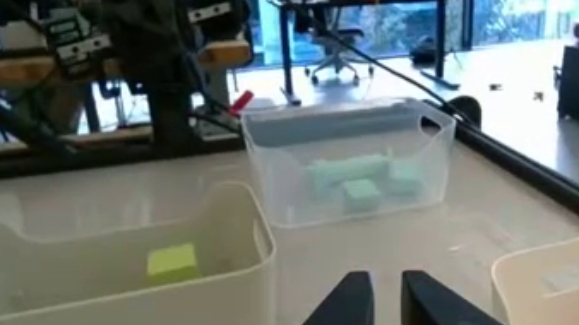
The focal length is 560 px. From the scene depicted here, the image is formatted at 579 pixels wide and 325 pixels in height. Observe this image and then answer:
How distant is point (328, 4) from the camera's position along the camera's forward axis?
3888 millimetres

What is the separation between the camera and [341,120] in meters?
0.68

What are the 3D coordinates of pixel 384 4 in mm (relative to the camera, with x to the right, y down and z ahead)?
(700, -1146, 4088)

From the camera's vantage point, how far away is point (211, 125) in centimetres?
76.6

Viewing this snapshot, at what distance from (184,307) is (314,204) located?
24.9 cm

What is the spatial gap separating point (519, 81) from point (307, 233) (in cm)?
410.3

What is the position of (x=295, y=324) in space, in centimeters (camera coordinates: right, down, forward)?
(0.5, 11.1, 37.5)

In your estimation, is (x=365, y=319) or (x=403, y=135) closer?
(x=365, y=319)

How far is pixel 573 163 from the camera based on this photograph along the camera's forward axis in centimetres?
276.5

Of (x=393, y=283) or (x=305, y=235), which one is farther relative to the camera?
(x=305, y=235)

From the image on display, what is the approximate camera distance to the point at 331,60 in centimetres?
429.7

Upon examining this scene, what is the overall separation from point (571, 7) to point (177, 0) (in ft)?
14.64

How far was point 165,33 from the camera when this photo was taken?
0.52 m

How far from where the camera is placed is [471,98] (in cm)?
77.5

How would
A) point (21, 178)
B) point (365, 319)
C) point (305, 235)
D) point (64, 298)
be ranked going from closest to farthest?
point (365, 319), point (64, 298), point (305, 235), point (21, 178)

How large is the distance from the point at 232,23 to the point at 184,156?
8.53 inches

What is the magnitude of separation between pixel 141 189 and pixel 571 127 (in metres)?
3.28

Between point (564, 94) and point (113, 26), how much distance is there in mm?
3459

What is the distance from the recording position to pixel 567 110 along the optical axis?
338.7cm

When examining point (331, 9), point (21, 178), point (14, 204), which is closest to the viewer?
point (14, 204)

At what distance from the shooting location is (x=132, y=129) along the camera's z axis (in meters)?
0.81

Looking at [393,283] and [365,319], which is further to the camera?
[393,283]

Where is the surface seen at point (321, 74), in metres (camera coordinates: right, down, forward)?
(0.256, -0.674, 4.352)
